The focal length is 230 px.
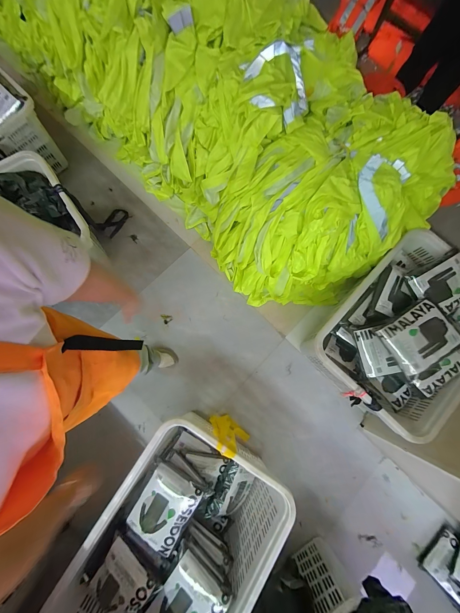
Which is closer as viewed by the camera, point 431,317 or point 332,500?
point 431,317

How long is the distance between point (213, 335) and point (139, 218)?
85.0 cm

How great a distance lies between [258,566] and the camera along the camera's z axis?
796 mm

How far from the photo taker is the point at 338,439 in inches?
49.37

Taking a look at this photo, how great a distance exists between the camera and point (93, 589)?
0.89m

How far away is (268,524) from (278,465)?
12.63 inches

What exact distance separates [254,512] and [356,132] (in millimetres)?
1679

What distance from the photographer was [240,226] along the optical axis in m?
1.16

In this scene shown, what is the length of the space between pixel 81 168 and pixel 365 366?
199.1 cm

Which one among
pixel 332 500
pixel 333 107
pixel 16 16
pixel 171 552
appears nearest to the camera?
pixel 171 552

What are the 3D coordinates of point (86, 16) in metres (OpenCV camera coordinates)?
(-0.669, -1.348, 1.087)

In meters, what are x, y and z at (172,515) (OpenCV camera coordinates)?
(-0.218, 0.793, 0.889)

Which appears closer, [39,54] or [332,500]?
[332,500]

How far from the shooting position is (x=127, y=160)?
4.974 ft

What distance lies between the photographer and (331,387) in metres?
1.28

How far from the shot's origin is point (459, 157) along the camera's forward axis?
1.63 meters

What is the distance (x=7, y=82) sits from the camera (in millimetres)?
1083

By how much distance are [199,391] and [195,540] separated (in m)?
0.58

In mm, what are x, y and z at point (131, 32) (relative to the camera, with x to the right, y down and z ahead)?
(-426, -1181, 1010)

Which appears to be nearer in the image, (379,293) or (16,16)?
(379,293)

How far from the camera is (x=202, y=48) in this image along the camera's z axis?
98.9 cm

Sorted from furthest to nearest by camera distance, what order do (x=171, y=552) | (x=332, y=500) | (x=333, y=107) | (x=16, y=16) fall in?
(x=16, y=16), (x=332, y=500), (x=333, y=107), (x=171, y=552)

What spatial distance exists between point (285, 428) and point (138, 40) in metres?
1.97
